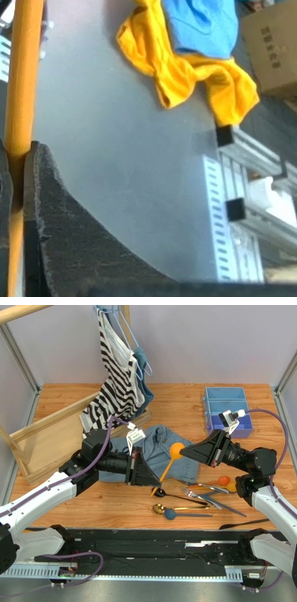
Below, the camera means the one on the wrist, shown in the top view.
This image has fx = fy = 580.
Find the difference in distance from the camera, the surface at 224,217 versus the surface at 151,171. Answer: around 4.5 inches
Find the difference in distance from the camera, the surface at 143,75 versus the surface at 21,169. Answer: around 24.2 inches
the surface at 155,26 further than 70 inches from cam Answer: nope
What's the distance from my viewpoint to the surface at 99,63? Answer: around 25.9 inches
depth from camera for the surface at 113,118 Answer: around 25.6 inches
If you stretched a string from the surface at 224,217 straight to the surface at 99,63, how long would it be? Answer: around 10.8 inches
